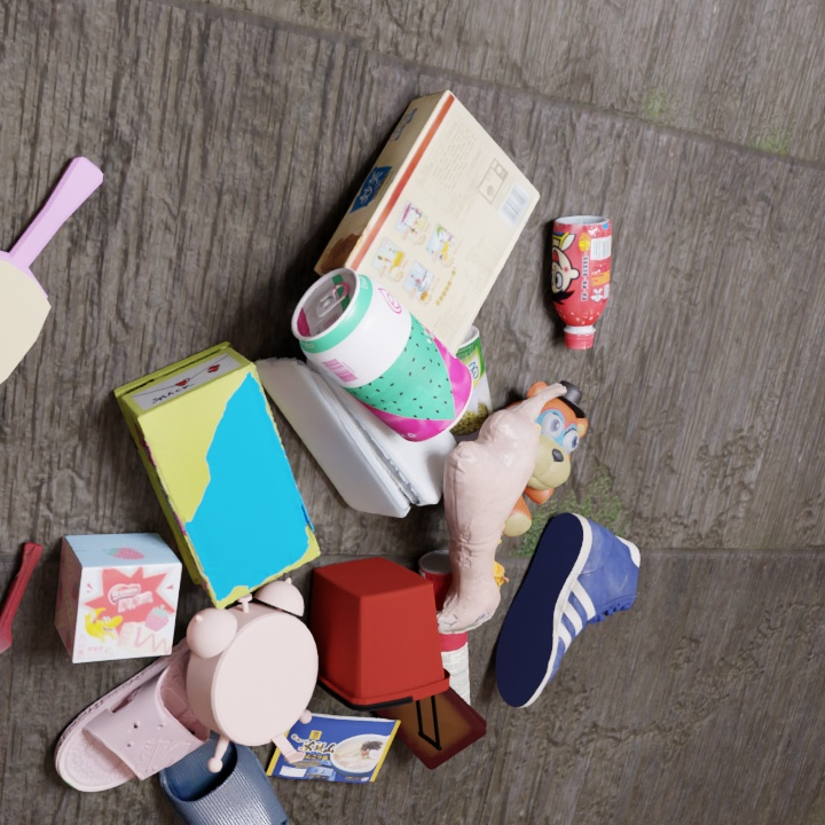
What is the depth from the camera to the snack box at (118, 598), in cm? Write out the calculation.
Edges: (116, 533), (116, 660)
Actual size across the view ≈ 11.7 cm
Apparent size = 660 - 533 = 127 px
Focal length ≈ 1050 px
Distance from the camera = focal length * actual size / apparent size = 1050 * 11.7 / 127 = 96.7 cm
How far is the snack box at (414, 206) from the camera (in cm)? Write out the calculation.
Edges: (444, 91), (455, 350)
Actual size across the view ≈ 24.5 cm
Apparent size = sqrt((455 - 444)^2 + (350 - 91)^2) = 259 px
Distance from the camera = focal length * actual size / apparent size = 1050 * 24.5 / 259 = 99.3 cm
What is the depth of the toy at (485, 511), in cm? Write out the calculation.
Edges: (514, 404), (439, 633)
Actual size across the view ≈ 24.6 cm
Apparent size = sqrt((514 - 439)^2 + (633 - 404)^2) = 241 px
Distance from the camera = focal length * actual size / apparent size = 1050 * 24.6 / 241 = 107.2 cm
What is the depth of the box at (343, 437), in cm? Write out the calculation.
Edges: (255, 362), (445, 457)
Actual size across the view ≈ 20.6 cm
Apparent size = sqrt((445 - 255)^2 + (457 - 362)^2) = 212 px
Distance from the camera = focal length * actual size / apparent size = 1050 * 20.6 / 212 = 102.0 cm
